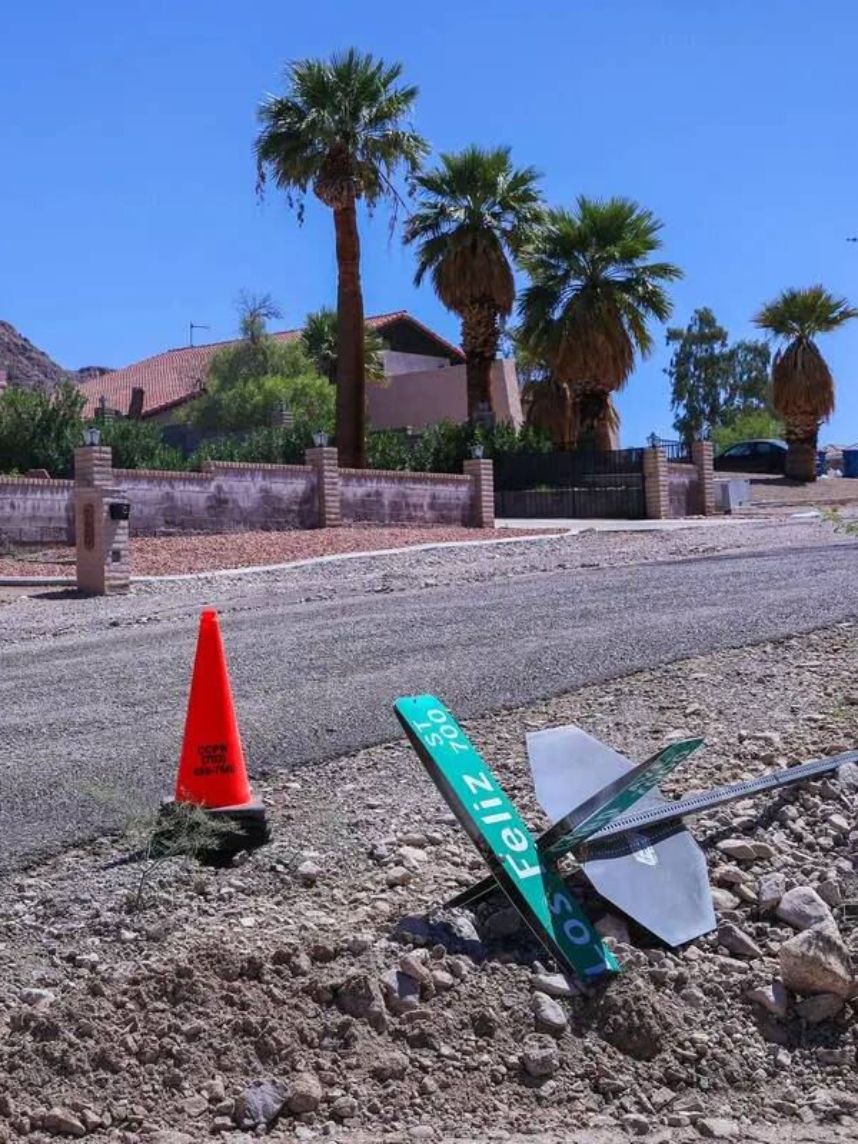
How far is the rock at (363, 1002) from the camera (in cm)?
479.3
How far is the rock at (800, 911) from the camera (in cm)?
539.8
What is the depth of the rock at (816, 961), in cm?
502.3
